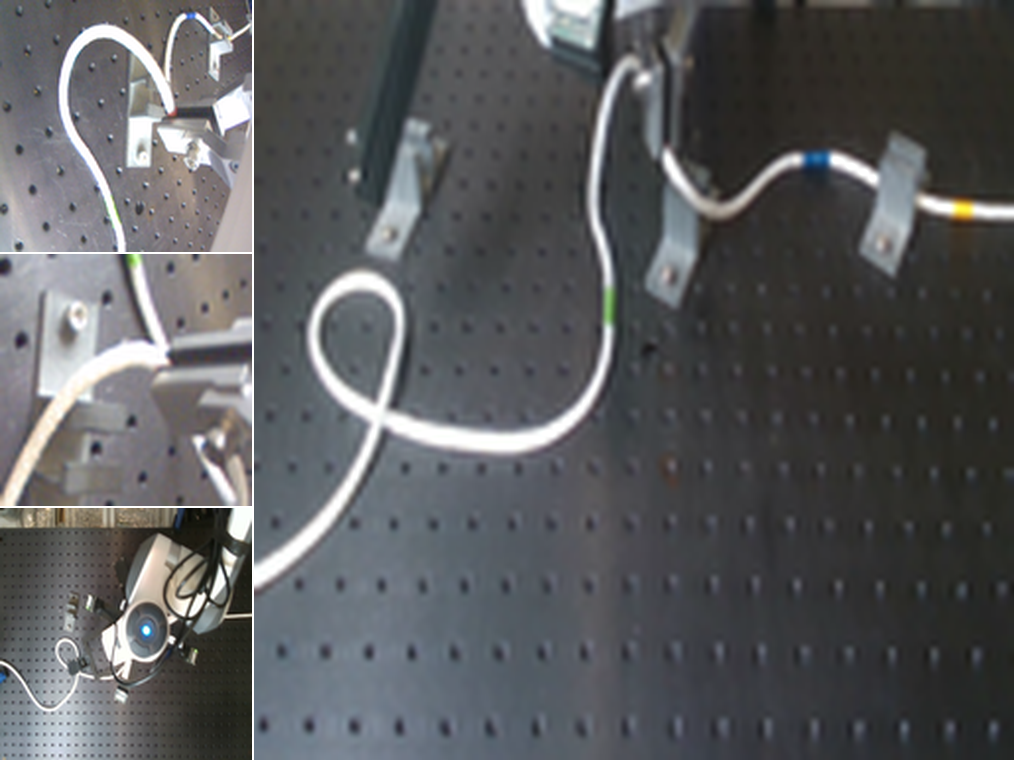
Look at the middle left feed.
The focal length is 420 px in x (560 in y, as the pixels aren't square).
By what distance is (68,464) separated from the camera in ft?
0.509

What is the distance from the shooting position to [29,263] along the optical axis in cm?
17.3

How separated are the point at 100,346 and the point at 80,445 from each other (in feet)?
0.124

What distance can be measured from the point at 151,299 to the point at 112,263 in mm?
30

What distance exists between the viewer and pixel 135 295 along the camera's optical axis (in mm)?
217

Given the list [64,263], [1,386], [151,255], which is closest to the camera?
[1,386]

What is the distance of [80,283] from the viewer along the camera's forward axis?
0.631 ft

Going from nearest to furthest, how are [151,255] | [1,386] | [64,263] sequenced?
[1,386]
[64,263]
[151,255]

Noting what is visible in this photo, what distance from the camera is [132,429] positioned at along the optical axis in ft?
0.711

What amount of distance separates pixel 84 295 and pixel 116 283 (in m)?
0.021

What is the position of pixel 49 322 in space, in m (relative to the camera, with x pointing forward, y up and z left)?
(0.177, 0.019, 0.033)

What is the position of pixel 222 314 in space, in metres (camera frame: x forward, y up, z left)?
(0.271, 0.032, -0.064)

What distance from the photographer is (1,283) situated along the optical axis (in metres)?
0.164

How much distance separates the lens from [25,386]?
0.568 ft

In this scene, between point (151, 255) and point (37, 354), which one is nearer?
point (37, 354)

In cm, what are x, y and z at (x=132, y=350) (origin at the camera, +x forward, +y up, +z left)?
(14.6, 0.8, -0.2)

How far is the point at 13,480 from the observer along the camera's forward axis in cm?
15.8

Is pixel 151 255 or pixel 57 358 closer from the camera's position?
pixel 57 358

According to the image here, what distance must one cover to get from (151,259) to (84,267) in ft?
0.153

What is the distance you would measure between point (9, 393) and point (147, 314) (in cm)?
8.2

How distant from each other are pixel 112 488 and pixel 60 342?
53 millimetres

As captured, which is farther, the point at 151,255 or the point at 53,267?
the point at 151,255

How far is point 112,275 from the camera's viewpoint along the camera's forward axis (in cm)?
20.5
